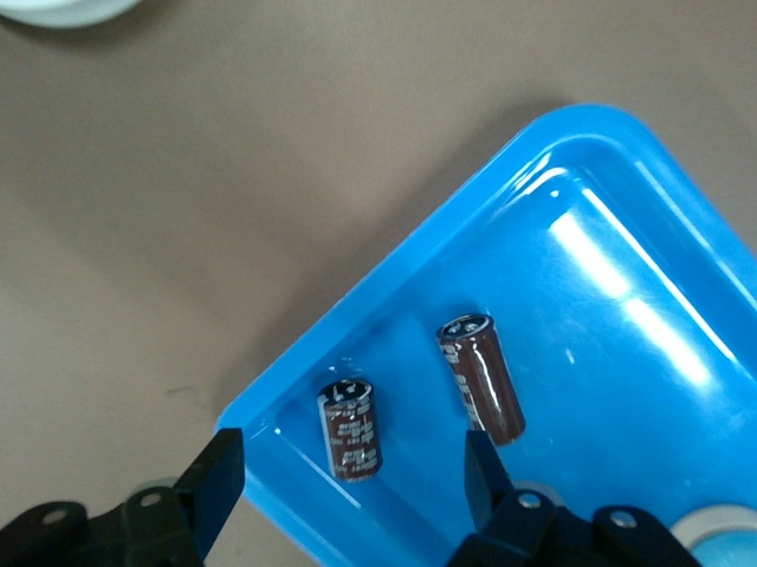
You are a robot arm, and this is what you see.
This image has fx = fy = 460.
the tray at pixel 390,295 along-axis offset from the jaw tips (cm) = 4.3
lateral move to align with the tray at pixel 390,295 (cm; count right as positive) = 1.4
the tray at pixel 390,295 height off gripper centerline, wrist view (cm; count up as positive) = 5.5
